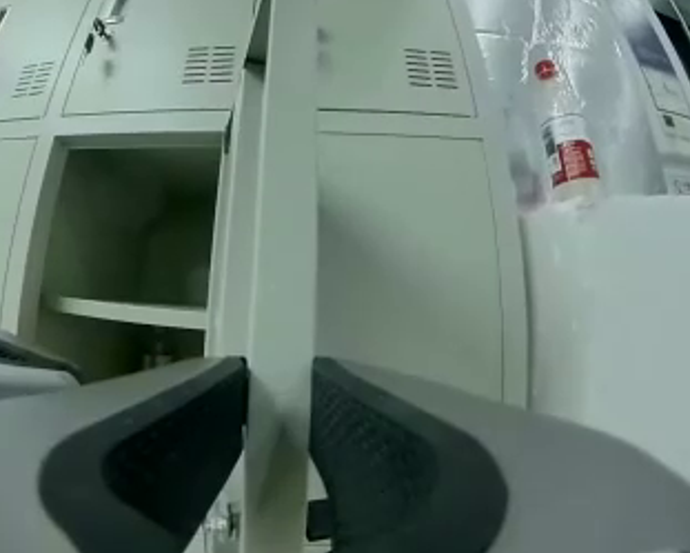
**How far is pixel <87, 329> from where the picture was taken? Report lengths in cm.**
43.8 centimetres

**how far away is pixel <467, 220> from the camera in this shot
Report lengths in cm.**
37.3 centimetres

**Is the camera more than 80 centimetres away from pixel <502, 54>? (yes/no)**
no

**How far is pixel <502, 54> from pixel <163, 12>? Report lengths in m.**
0.510 metres

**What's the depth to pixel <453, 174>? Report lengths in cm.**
37.5 centimetres

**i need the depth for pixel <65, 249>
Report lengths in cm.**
36.6 centimetres

